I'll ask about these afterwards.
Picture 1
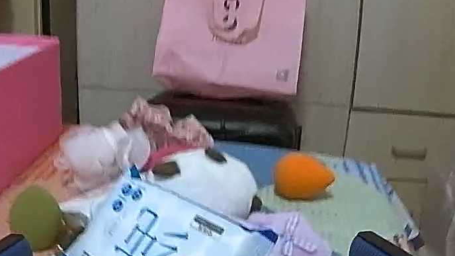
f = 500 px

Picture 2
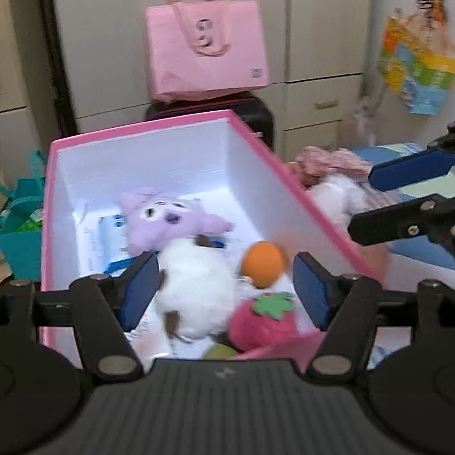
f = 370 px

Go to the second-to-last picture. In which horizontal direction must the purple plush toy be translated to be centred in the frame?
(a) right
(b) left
(b)
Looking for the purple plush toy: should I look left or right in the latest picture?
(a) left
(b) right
(a)
